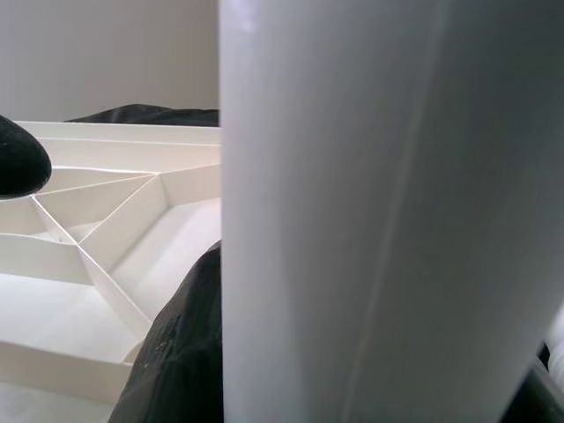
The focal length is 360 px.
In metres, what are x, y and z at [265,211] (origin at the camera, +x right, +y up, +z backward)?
(-0.003, -0.001, -0.058)

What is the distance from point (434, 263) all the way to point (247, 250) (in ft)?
0.099

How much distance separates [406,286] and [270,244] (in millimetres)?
22

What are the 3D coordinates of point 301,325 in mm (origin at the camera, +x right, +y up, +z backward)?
(3, -20, -60)

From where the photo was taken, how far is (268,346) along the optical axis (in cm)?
6.4

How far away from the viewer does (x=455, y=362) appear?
61 millimetres

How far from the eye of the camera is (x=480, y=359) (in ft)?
0.201

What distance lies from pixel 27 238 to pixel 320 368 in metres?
0.328

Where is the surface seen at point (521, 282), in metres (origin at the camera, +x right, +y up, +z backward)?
(0.038, -0.012, -0.056)

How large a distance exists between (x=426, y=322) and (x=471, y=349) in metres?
0.011

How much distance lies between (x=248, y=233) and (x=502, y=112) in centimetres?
4.1

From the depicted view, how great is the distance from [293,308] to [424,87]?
3.9 centimetres

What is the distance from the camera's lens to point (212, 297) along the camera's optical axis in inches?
2.84

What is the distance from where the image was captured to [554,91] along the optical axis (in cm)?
4.5

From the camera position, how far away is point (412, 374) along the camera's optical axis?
0.202 feet

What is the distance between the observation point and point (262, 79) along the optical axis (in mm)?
52

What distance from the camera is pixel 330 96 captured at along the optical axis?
4.9 cm

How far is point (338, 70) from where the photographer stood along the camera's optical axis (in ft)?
0.157
